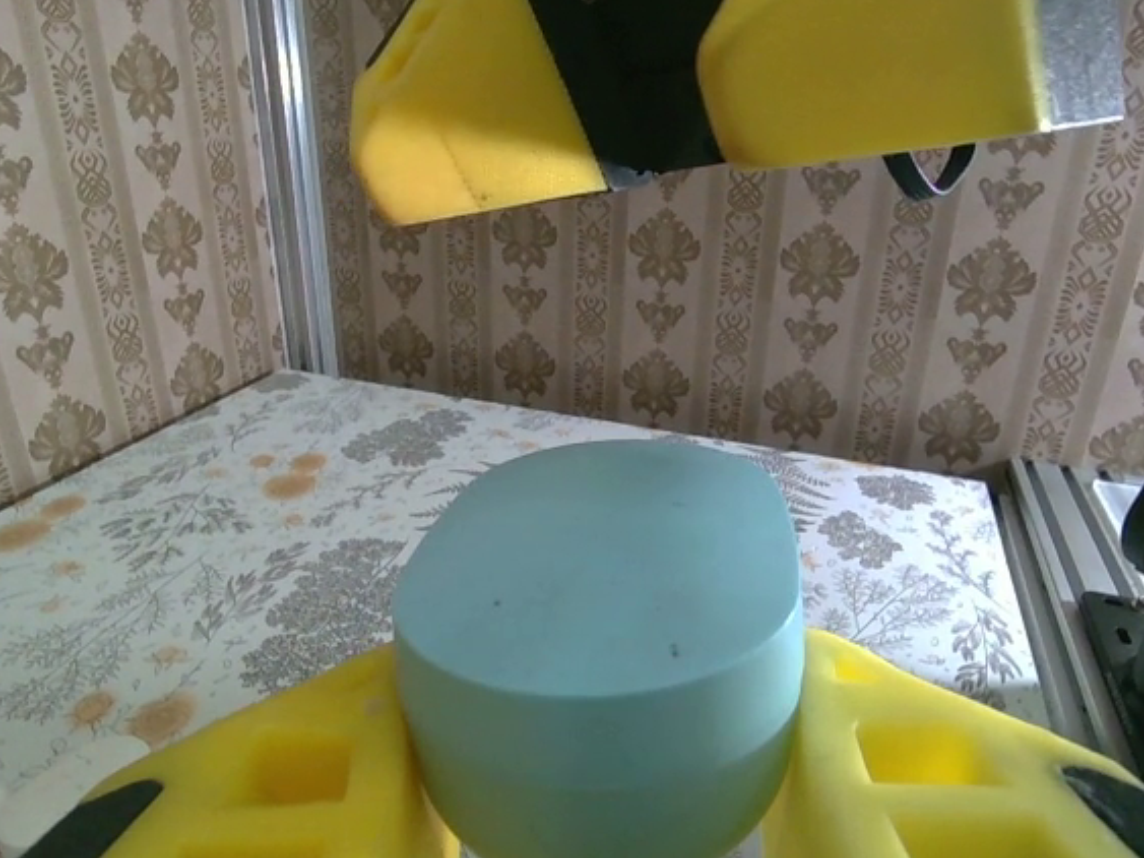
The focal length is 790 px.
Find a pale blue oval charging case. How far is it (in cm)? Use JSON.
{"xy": [598, 613], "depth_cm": 6.7}
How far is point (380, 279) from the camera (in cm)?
85.0
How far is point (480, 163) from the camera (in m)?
0.159
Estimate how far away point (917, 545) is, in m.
0.569
